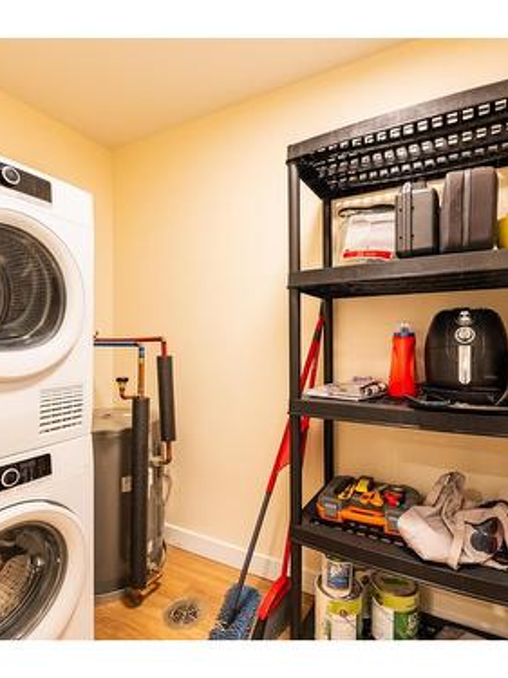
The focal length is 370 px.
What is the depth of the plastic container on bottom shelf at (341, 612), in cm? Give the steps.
Edges: (320, 576), (320, 640)
True span ≈ 20.5 cm
Apparent span = 640 − 576 = 64 px
Depth = focal length × true span / apparent span = 370 × 20.5 / 64 = 118.5 cm
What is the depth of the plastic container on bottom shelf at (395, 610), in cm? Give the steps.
Edges: (393, 574), (393, 640)
True span ≈ 21.2 cm
Apparent span = 640 − 574 = 66 px
Depth = focal length × true span / apparent span = 370 × 21.2 / 66 = 118.8 cm
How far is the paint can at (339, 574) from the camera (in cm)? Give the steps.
Edges: (337, 558), (337, 598)
True span ≈ 13.2 cm
Apparent span = 598 − 558 = 40 px
Depth = focal length × true span / apparent span = 370 × 13.2 / 40 = 122.1 cm
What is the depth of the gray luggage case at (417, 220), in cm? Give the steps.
Edges: (417, 182), (417, 256)
True span ≈ 20.5 cm
Apparent span = 256 − 182 = 74 px
Depth = focal length × true span / apparent span = 370 × 20.5 / 74 = 102.5 cm
